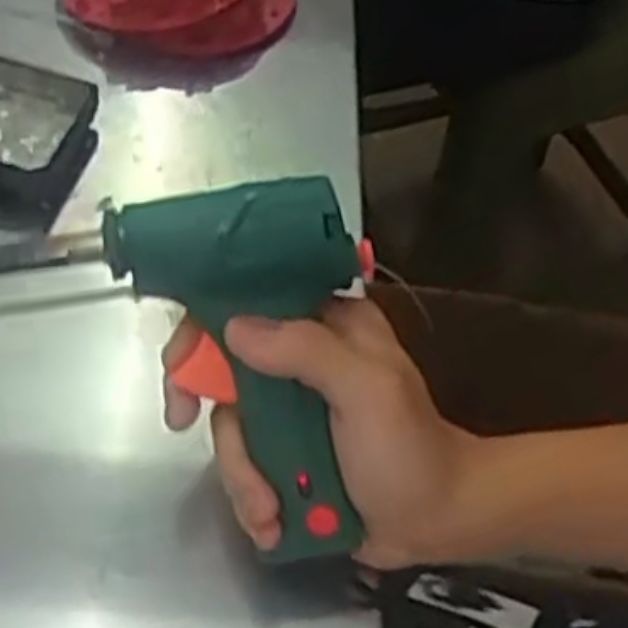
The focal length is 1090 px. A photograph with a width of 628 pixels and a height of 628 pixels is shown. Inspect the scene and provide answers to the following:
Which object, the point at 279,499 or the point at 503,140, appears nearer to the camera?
the point at 279,499

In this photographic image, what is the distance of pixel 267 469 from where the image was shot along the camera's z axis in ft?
1.352

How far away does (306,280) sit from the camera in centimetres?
39.9

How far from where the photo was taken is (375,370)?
403 mm

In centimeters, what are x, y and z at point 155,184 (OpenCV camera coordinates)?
(-8.6, -7.1, 59.1)

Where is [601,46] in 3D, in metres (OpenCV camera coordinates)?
(0.290, -0.271, 1.144)

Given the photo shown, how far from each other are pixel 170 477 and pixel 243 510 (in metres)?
0.083

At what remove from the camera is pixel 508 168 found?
1203 millimetres

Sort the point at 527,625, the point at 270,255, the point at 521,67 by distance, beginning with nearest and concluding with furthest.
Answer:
the point at 270,255
the point at 527,625
the point at 521,67

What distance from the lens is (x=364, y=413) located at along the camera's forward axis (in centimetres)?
39.9

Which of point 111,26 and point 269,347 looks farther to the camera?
point 111,26

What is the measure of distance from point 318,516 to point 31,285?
13.9 centimetres

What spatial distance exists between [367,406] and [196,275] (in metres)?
0.079

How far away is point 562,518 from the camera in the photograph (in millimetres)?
430

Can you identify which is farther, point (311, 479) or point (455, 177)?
point (455, 177)

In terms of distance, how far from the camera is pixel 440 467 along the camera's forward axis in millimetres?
408

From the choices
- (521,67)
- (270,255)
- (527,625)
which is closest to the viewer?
(270,255)

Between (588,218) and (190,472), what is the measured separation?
933mm

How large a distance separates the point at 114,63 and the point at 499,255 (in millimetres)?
728

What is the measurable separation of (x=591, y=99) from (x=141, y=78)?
2.181ft

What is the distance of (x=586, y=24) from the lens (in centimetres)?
111.6

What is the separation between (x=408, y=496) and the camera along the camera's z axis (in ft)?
1.341

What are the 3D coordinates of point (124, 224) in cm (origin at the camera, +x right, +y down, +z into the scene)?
(-7.0, -3.3, 39.9)
